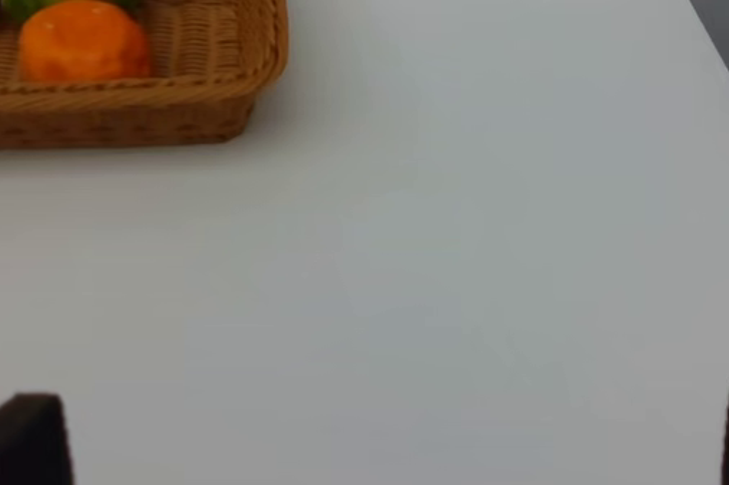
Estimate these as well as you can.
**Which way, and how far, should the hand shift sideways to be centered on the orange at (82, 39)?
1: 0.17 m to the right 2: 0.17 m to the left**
2: 0.17 m to the left

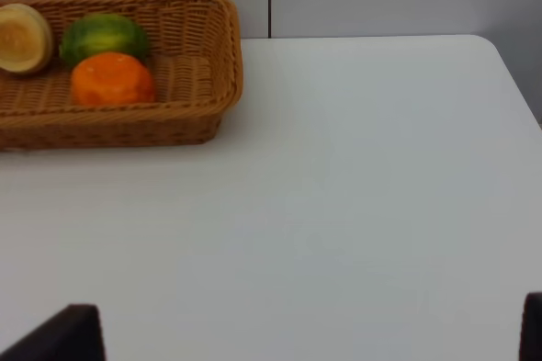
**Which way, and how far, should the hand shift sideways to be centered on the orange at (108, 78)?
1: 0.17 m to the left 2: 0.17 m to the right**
1: 0.17 m to the left

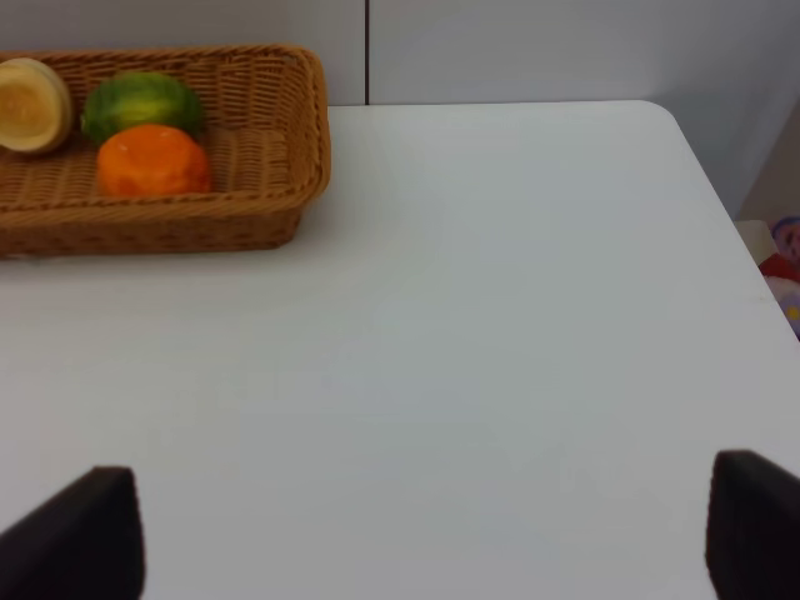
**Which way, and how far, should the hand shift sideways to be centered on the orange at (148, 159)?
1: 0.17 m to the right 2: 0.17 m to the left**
2: 0.17 m to the left

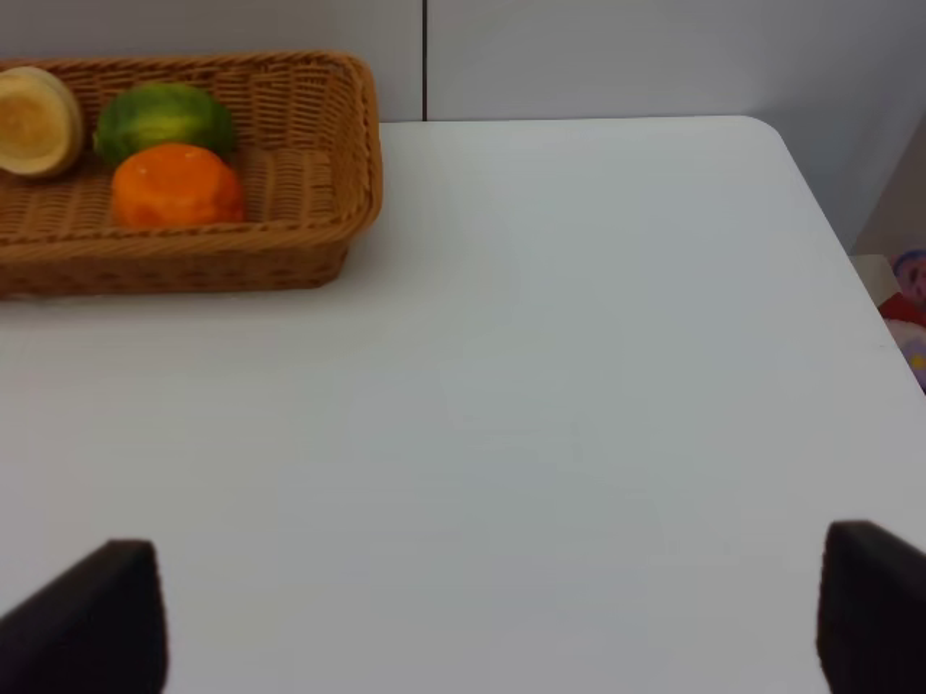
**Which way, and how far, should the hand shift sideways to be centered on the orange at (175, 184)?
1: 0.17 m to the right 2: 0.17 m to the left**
2: 0.17 m to the left

